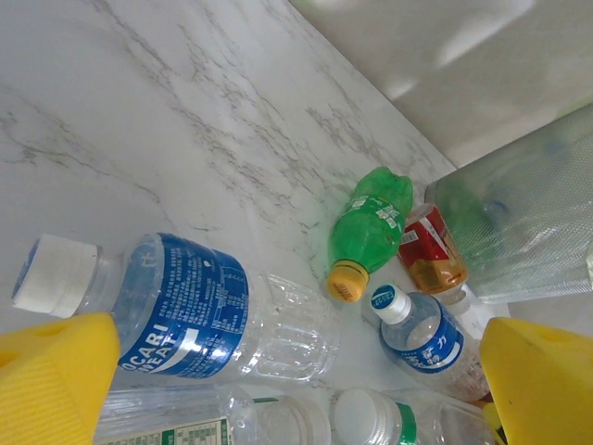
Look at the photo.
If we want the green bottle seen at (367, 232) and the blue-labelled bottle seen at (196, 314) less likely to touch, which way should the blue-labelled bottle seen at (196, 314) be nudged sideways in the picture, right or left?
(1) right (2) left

(2) left

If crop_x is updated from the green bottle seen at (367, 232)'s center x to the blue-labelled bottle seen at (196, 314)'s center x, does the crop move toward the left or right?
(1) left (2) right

(1) left

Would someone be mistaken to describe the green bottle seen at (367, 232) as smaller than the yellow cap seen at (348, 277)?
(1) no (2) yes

(2) yes

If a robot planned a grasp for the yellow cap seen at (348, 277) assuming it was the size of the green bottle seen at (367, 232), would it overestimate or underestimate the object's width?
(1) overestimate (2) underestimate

(1) overestimate

